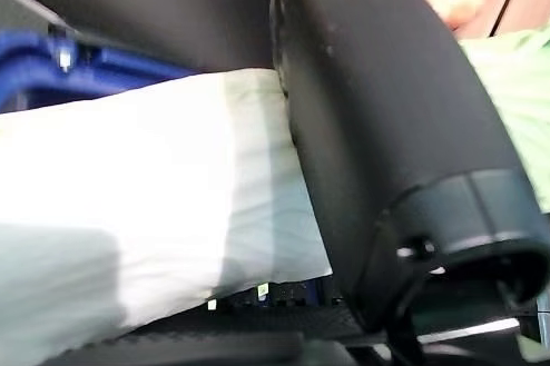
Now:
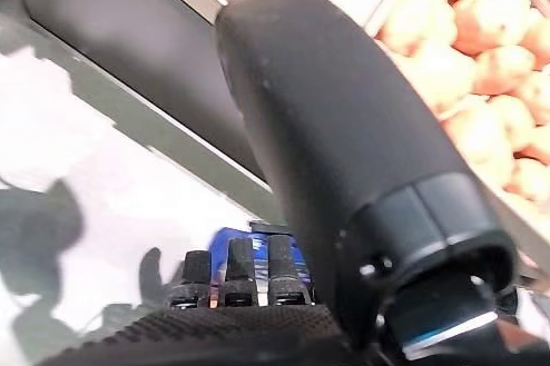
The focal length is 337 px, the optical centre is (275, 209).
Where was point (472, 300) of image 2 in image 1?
on the gripper
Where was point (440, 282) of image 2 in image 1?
on the gripper
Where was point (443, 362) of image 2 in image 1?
on the gripper
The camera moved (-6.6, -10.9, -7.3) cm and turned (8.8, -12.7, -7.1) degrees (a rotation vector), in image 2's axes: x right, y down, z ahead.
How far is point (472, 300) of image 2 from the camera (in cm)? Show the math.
Same point in image 1: it moves with the camera, so can't triangulate
Depth ≈ 5.6 cm
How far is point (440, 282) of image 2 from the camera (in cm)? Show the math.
Same point in image 1: it moves with the camera, so can't triangulate
Depth ≈ 5.7 cm
